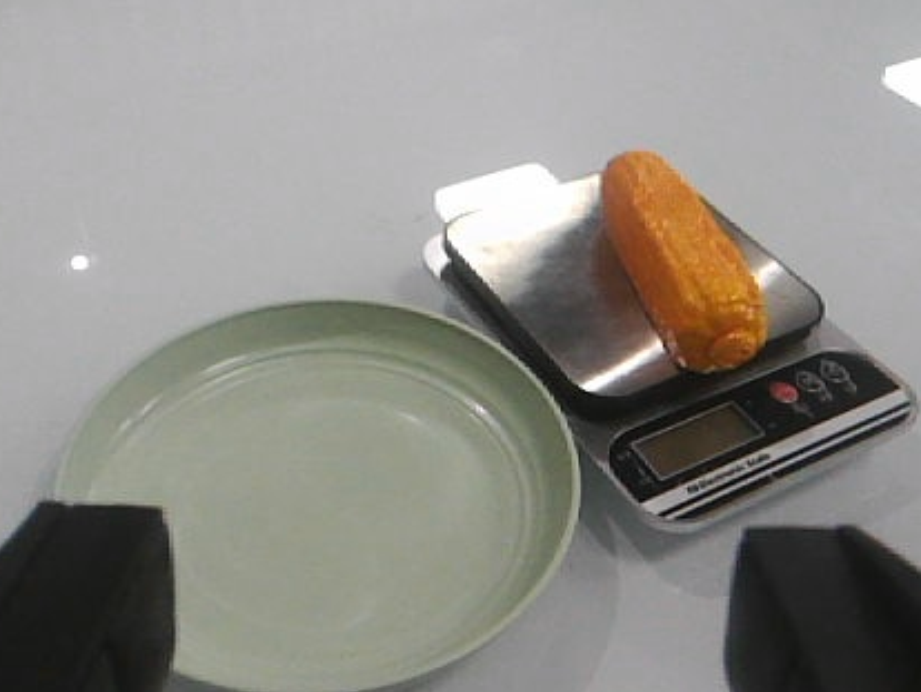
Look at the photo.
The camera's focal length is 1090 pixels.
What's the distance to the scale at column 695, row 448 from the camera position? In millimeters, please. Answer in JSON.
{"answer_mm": 441}
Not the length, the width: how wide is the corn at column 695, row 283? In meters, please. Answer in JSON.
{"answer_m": 0.042}
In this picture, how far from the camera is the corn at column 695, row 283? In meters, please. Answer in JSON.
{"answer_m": 0.437}
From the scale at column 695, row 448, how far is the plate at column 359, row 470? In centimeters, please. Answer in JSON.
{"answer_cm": 13.7}
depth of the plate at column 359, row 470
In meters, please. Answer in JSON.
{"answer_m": 0.446}
